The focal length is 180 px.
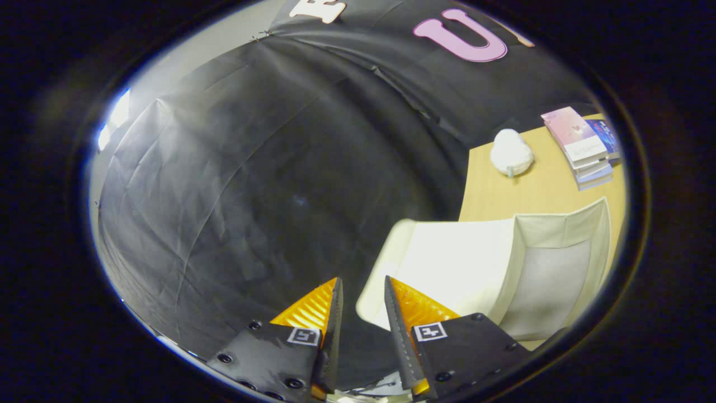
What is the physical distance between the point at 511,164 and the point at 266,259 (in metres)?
0.714

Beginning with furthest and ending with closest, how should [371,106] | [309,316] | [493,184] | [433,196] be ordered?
[433,196]
[371,106]
[493,184]
[309,316]

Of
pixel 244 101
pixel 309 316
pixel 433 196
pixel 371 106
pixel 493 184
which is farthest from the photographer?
pixel 433 196

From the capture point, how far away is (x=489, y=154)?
0.542 metres

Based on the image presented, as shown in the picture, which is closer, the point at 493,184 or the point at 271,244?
the point at 271,244

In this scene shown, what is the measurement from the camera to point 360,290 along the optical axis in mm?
502

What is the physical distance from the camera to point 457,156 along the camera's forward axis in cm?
70.8

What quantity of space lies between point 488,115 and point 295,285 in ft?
3.254

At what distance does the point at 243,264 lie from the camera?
0.379 m

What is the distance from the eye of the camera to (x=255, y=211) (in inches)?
15.72

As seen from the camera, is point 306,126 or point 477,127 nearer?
point 306,126

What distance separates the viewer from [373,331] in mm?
504

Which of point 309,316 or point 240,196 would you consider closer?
point 309,316

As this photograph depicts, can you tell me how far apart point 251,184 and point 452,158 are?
0.758m

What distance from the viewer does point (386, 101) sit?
576mm

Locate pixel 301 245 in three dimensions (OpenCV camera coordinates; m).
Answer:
(-0.156, 0.109, 0.446)

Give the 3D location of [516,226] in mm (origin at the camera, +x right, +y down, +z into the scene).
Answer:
(256, 33, 224)

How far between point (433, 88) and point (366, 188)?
57.0 cm

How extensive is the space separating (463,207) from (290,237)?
21.53 inches

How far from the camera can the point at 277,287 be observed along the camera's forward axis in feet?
1.349

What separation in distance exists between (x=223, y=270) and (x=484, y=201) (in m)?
0.792

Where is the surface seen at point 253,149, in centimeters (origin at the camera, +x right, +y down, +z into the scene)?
(-28.0, -17.5, 39.0)

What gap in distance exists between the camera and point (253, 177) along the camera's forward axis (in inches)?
15.54
